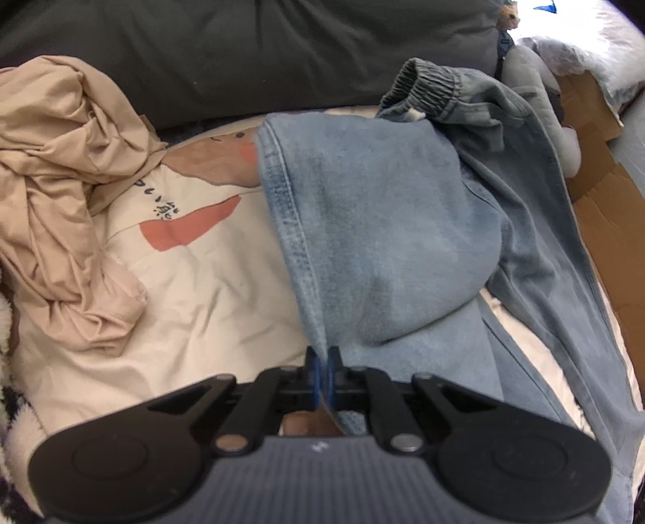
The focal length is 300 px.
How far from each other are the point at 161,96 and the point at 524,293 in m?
0.46

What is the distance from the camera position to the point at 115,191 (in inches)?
8.07

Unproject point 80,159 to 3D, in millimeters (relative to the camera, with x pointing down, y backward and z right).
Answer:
(-95, -150, -178)

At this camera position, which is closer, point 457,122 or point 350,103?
point 457,122

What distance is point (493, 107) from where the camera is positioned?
0.832 ft

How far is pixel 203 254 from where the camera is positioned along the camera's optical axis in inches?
9.02

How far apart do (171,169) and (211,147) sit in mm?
50

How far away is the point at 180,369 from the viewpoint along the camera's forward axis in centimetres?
18.5

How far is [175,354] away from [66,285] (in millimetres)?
94

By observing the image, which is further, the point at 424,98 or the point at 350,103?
the point at 350,103

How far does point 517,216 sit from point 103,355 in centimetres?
41.1

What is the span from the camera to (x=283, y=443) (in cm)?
6.1

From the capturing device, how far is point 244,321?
0.709 ft

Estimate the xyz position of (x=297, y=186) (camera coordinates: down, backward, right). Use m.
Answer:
(-0.048, -0.136, -0.012)

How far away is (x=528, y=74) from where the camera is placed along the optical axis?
0.32 m

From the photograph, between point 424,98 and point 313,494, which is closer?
point 313,494

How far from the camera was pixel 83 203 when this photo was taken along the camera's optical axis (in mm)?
164
